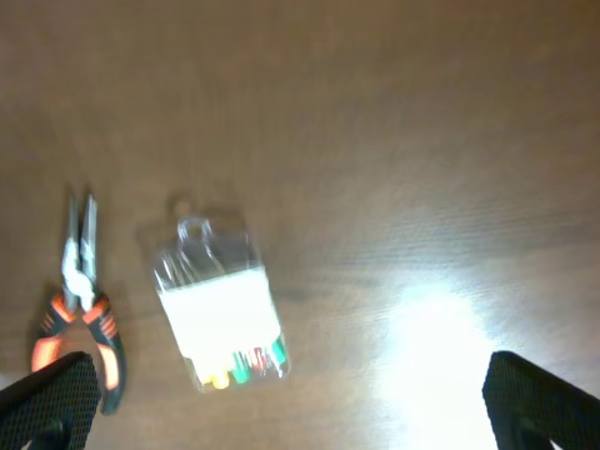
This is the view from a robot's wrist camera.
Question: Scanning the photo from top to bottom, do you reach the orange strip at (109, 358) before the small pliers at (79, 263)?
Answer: No

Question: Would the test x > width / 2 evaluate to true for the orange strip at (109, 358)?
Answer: No

